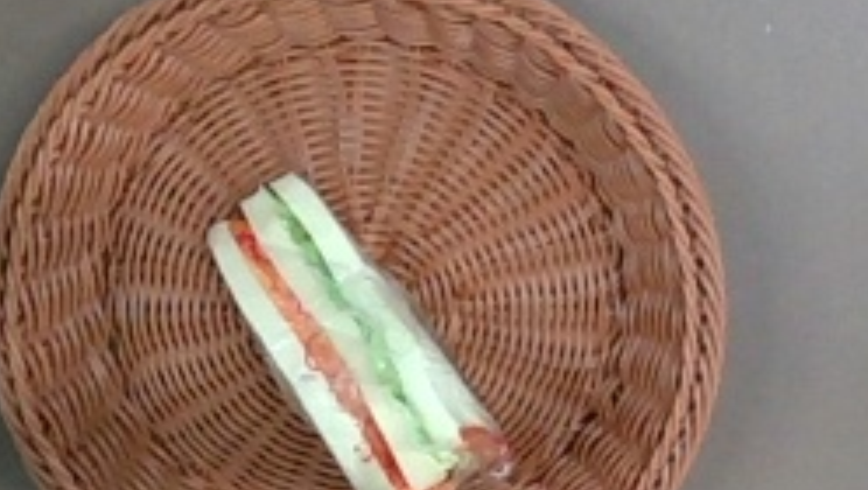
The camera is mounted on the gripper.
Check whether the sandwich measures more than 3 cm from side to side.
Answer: yes
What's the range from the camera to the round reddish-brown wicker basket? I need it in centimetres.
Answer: roughly 57.9 cm
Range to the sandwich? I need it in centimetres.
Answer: roughly 50.4 cm
